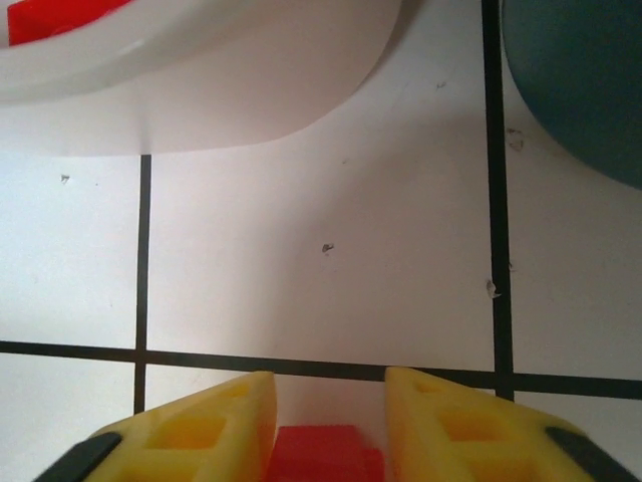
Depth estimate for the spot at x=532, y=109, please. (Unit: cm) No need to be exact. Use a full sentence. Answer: The spot at x=532, y=109 lies at roughly 8 cm from the camera.
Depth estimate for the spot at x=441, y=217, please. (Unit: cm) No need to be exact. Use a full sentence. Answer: The spot at x=441, y=217 lies at roughly 10 cm from the camera.
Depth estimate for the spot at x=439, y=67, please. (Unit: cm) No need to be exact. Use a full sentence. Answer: The spot at x=439, y=67 lies at roughly 10 cm from the camera.
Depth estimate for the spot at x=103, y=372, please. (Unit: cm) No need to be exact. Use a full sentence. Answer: The spot at x=103, y=372 lies at roughly 12 cm from the camera.
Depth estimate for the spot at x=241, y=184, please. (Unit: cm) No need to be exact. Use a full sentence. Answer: The spot at x=241, y=184 lies at roughly 11 cm from the camera.
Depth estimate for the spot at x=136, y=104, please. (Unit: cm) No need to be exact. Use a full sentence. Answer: The spot at x=136, y=104 lies at roughly 7 cm from the camera.
